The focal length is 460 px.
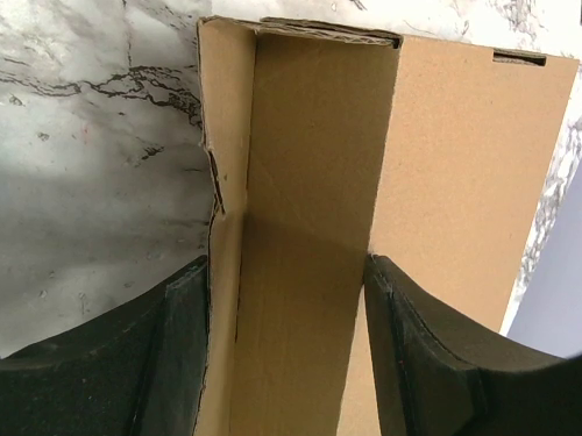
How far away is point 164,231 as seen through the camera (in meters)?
0.162

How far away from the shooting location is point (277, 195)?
16.3 cm

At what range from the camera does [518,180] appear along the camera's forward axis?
22.8cm

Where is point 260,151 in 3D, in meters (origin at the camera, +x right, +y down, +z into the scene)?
(-0.011, -0.024, 0.165)

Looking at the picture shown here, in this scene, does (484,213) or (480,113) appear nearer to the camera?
(480,113)

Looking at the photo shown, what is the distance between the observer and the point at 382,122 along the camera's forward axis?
0.440 feet

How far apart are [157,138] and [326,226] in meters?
0.062

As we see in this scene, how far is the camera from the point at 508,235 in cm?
24.4

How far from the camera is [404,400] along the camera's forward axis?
9.1cm

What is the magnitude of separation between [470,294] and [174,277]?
0.165 metres

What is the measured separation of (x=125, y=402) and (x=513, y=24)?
0.341m

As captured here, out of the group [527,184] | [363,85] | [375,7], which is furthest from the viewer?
[527,184]

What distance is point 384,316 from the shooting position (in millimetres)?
112

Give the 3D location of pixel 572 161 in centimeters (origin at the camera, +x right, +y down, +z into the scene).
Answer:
(36.9, -7.5, 57.7)

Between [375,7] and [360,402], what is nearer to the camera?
[360,402]

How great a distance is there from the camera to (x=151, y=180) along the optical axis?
152mm

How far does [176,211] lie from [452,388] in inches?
4.82

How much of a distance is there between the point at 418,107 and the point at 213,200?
0.081 metres

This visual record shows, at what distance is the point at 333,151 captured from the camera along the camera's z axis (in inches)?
5.77

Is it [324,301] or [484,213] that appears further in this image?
[484,213]

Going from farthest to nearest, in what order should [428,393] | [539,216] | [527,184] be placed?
[539,216] > [527,184] > [428,393]

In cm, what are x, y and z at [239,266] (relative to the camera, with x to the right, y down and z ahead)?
(-2.0, 1.9, 18.0)

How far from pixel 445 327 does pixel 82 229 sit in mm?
109
